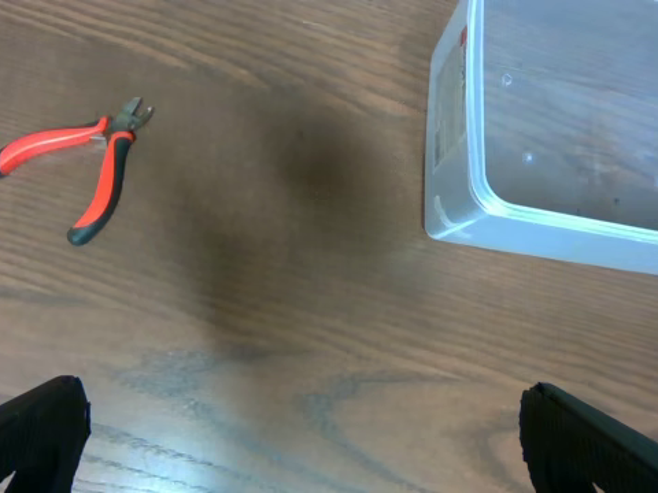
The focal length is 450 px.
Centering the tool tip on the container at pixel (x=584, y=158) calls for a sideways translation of 8.9 inches right.
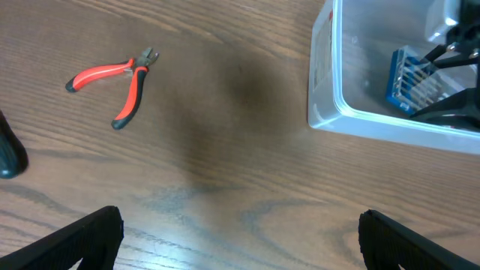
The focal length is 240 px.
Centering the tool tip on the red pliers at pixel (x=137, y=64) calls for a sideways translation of 5.1 inches left.
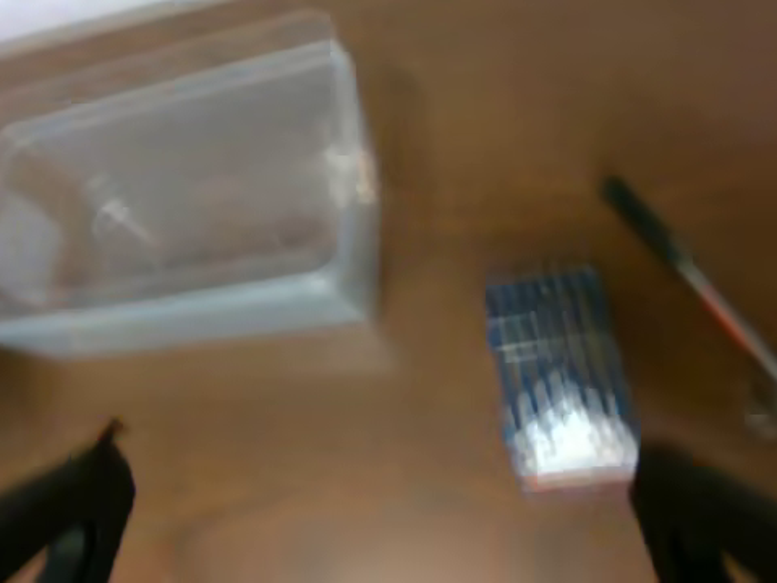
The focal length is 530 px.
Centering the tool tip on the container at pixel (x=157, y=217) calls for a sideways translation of 7.6 inches left.
